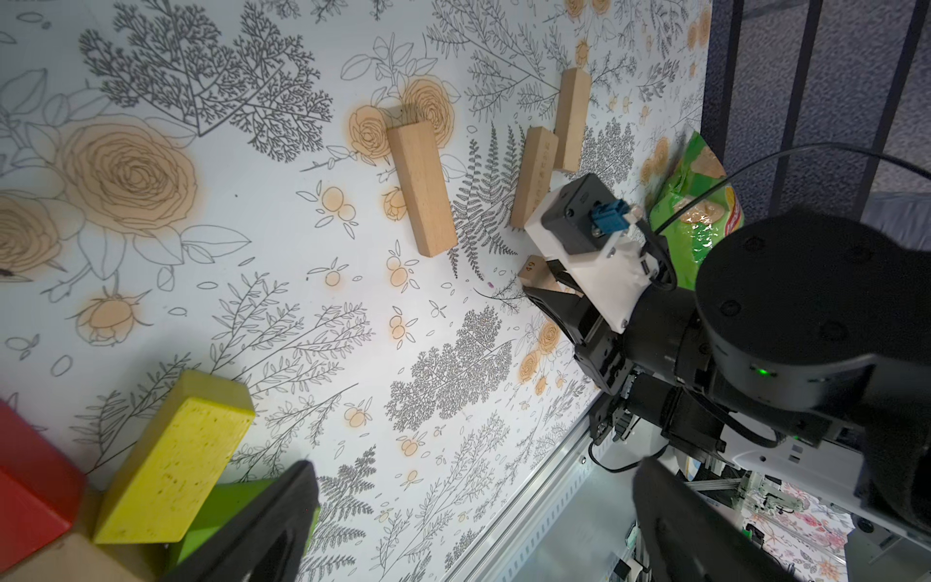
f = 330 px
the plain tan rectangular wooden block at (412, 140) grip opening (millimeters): 27
